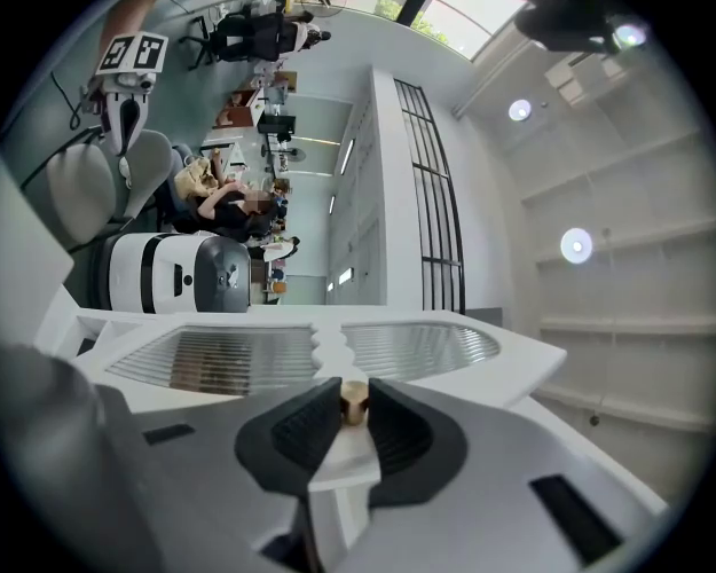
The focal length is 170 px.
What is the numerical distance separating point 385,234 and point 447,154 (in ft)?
8.43

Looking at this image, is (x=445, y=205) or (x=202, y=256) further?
(x=445, y=205)

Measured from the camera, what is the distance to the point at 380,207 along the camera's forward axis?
2.02 metres

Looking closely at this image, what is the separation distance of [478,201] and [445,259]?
1.69 meters

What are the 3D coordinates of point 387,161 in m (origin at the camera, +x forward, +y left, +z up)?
(1.984, -0.393, 1.659)

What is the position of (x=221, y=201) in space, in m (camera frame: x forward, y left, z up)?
(1.041, 1.037, 0.657)

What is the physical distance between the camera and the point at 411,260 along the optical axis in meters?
1.94

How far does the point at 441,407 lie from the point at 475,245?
11.032 feet

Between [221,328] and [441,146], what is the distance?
402.4cm

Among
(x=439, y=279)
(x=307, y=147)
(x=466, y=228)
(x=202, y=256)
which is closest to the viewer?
(x=202, y=256)

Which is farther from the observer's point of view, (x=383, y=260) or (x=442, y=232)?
(x=442, y=232)

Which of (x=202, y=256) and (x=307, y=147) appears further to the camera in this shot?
(x=307, y=147)

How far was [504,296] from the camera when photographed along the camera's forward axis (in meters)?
2.74

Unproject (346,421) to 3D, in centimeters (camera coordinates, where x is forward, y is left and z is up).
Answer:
(10.1, 0.8, -9.3)

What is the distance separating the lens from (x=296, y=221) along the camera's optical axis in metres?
6.47

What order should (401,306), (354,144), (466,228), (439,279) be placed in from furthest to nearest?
(354,144) > (466,228) > (439,279) > (401,306)

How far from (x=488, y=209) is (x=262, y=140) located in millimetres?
6329

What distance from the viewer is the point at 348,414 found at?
0.10 metres

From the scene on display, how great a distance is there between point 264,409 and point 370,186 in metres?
3.25

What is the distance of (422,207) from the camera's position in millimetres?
2298

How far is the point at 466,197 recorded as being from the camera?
8.766ft

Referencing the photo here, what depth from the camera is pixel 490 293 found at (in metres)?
2.69

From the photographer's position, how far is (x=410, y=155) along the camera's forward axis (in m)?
2.11
